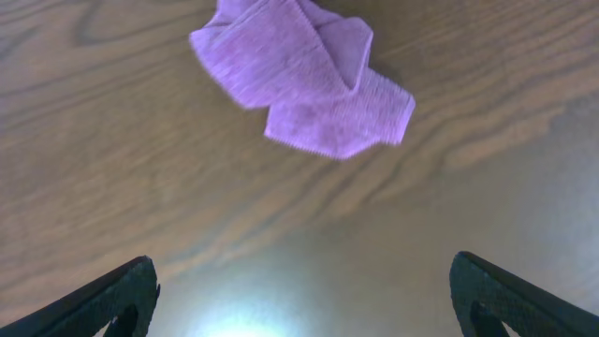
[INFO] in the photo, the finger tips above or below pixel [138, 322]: above
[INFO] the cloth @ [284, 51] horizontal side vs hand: left
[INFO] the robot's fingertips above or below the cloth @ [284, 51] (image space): below
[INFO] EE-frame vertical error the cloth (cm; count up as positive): 5.5
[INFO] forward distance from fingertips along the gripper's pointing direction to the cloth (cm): 17.7
